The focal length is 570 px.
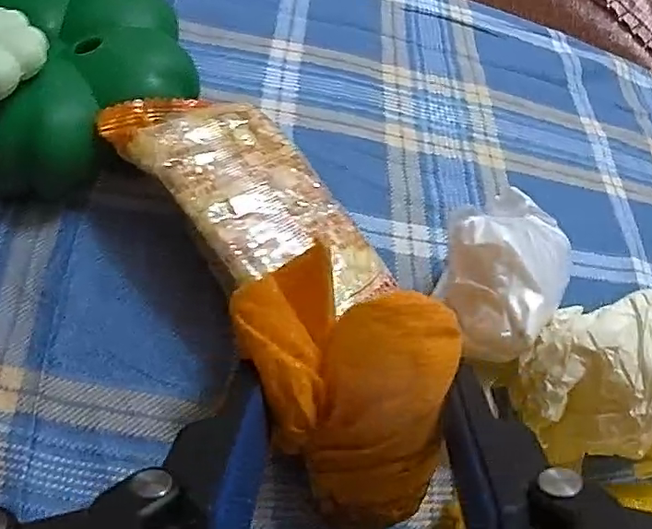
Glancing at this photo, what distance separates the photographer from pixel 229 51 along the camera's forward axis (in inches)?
8.22

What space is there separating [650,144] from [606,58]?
0.07m

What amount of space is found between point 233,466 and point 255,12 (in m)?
0.20

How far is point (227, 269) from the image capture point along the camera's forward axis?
0.442 feet

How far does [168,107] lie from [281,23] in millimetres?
98

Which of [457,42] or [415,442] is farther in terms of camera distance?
[457,42]

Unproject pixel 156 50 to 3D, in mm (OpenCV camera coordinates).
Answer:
(-54, -67, 164)

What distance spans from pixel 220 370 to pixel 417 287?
0.219 ft

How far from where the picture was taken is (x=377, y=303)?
113mm

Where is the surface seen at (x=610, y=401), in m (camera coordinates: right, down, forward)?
(0.068, 0.034, 0.121)

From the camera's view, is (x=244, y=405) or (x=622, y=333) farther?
(x=622, y=333)

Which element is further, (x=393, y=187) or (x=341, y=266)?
(x=393, y=187)

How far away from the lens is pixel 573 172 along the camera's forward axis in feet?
0.75

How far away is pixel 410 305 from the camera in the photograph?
11.1cm

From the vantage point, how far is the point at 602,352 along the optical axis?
0.12 meters

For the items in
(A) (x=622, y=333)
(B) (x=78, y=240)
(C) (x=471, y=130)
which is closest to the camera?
(A) (x=622, y=333)

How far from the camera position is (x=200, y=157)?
0.472ft

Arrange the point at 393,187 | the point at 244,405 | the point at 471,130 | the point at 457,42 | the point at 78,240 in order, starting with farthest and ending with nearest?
1. the point at 457,42
2. the point at 471,130
3. the point at 393,187
4. the point at 78,240
5. the point at 244,405

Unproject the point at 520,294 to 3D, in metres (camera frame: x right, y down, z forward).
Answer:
(0.046, 0.007, 0.128)

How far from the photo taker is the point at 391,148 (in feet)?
0.67

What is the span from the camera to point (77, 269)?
146 millimetres

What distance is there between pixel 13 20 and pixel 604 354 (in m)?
0.18

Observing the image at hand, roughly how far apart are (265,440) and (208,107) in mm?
96
